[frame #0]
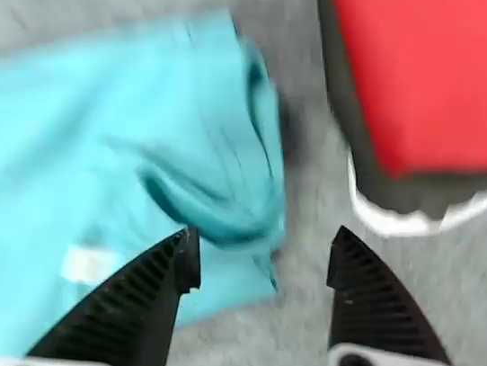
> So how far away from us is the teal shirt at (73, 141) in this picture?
About 0.193 meters.
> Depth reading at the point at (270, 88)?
About 0.211 meters.
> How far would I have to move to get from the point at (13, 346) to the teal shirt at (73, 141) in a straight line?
About 0.109 meters.
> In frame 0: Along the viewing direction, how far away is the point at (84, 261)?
About 0.204 meters.
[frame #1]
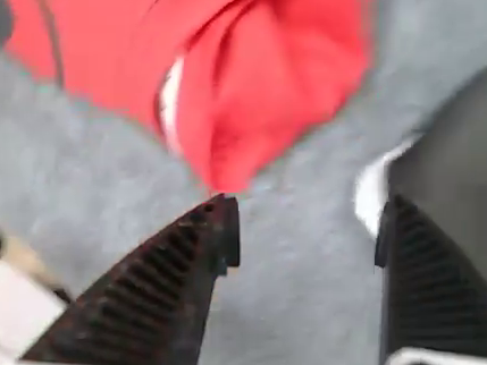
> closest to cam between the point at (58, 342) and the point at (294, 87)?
The point at (58, 342).
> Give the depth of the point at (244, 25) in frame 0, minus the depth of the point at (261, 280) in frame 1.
-0.078 meters.
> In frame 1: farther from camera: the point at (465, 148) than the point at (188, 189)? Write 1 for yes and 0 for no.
0
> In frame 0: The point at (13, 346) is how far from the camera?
About 0.203 meters.
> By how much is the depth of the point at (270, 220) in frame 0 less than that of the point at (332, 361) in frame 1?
0.082 meters.
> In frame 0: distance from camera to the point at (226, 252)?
About 0.222 meters.
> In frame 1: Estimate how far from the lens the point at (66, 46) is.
About 0.224 meters.
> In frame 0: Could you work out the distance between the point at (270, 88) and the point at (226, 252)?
About 0.090 meters.
